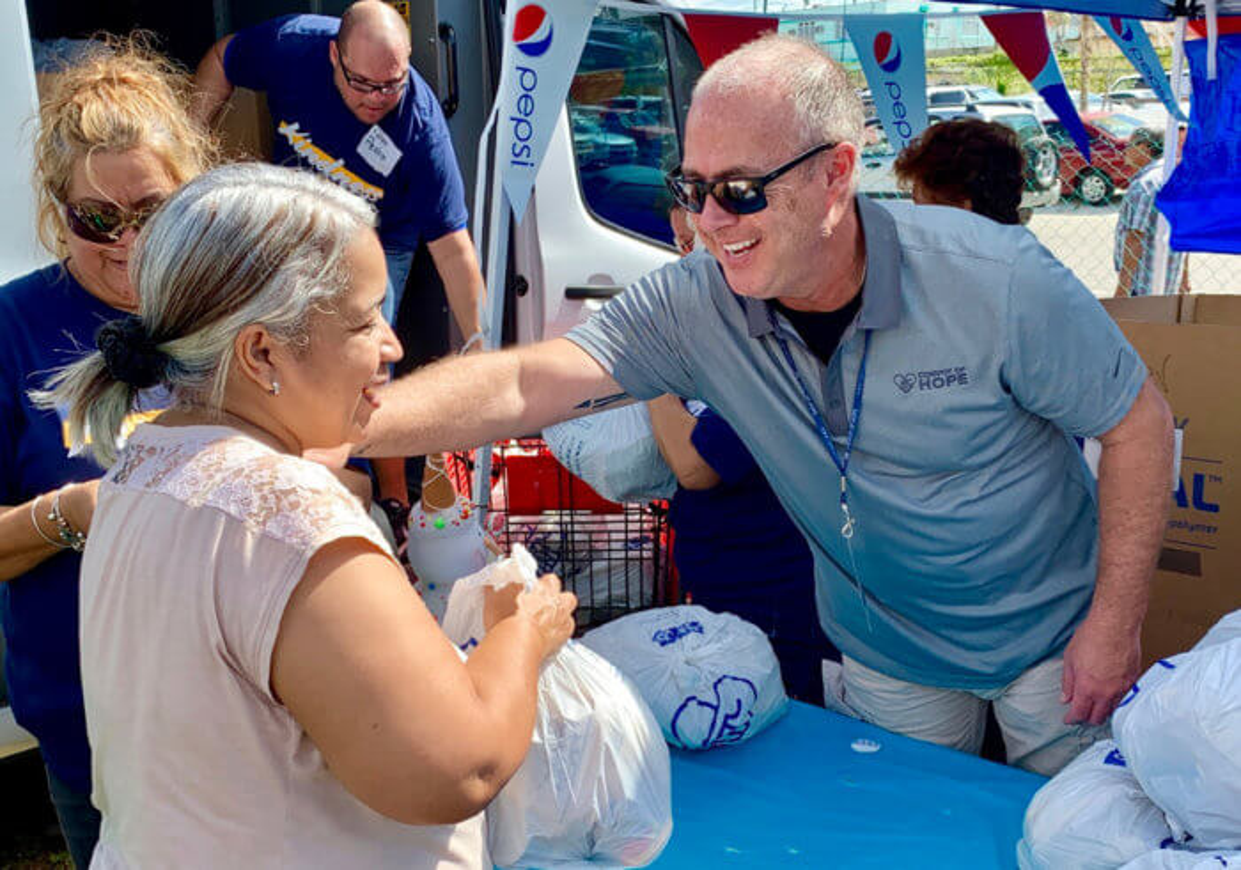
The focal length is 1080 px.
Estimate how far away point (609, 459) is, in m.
2.824
